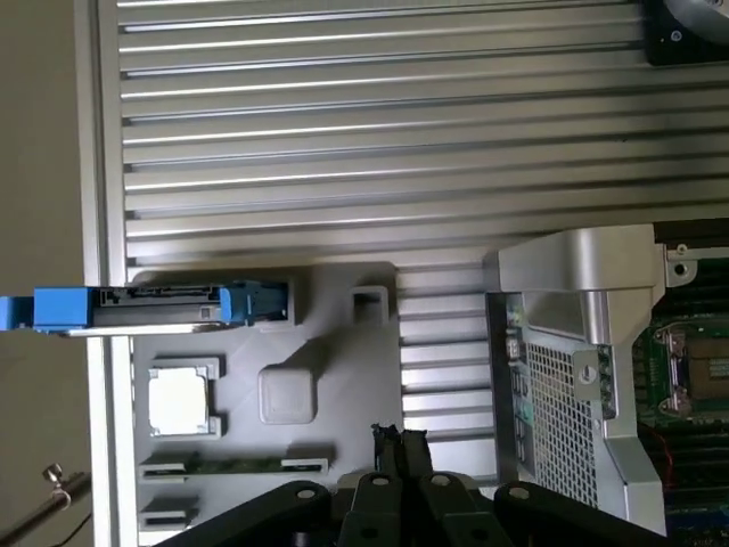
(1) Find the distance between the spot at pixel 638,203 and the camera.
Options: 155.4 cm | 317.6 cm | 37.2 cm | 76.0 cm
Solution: 37.2 cm
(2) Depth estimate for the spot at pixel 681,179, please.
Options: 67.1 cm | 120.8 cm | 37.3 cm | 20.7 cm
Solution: 37.3 cm
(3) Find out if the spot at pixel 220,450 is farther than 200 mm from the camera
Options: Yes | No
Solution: Yes
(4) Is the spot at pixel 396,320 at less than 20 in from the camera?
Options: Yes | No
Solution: Yes
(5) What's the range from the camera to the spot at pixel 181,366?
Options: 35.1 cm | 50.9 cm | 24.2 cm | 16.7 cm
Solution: 35.1 cm
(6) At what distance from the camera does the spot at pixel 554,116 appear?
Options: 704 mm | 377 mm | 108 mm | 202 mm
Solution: 377 mm
